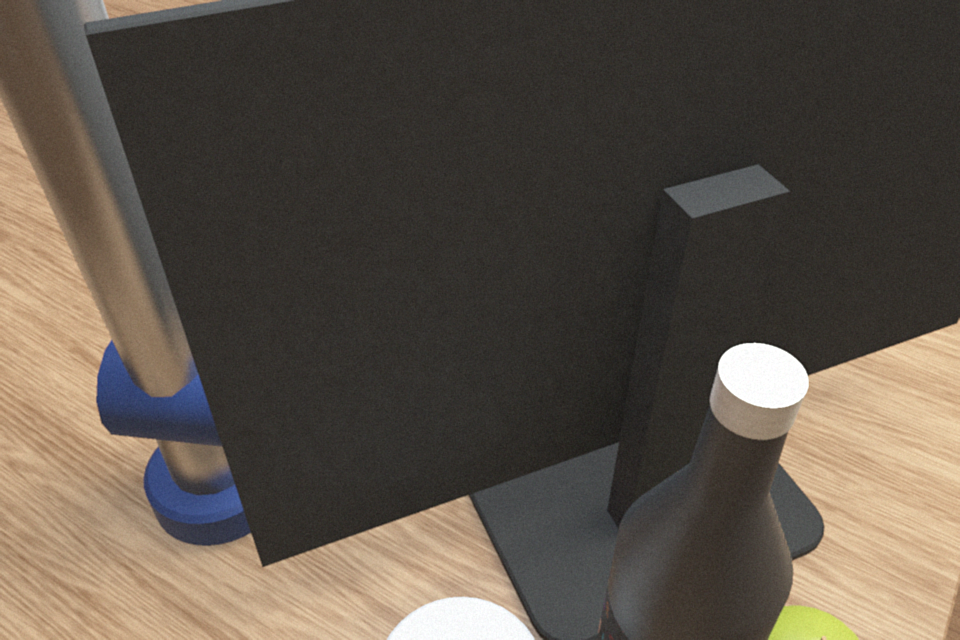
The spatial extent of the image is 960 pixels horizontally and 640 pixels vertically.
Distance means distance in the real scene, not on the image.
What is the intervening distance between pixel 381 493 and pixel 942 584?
380mm

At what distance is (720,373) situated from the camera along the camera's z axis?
29.8 cm

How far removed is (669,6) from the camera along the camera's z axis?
0.349m

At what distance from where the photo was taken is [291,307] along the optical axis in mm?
372

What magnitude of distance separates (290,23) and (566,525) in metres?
0.404

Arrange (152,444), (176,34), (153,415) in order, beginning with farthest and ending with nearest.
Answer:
1. (152,444)
2. (153,415)
3. (176,34)

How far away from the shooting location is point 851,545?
59.1 cm

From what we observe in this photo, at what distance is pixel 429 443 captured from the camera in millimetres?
473

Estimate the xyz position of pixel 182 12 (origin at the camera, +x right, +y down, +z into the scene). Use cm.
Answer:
(-9.6, -9.9, 27.8)

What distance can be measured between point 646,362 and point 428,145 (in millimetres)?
200

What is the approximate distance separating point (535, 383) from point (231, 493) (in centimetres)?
23.9

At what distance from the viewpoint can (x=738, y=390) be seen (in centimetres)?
29.2

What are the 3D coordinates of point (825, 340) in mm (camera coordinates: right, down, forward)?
(229, 14, 571)

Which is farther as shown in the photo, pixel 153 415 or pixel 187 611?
pixel 187 611

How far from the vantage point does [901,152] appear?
0.472 metres

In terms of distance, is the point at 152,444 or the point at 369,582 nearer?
the point at 369,582

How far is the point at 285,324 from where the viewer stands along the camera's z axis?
14.85 inches

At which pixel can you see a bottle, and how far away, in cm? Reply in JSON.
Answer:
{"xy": [713, 518], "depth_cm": 33.2}
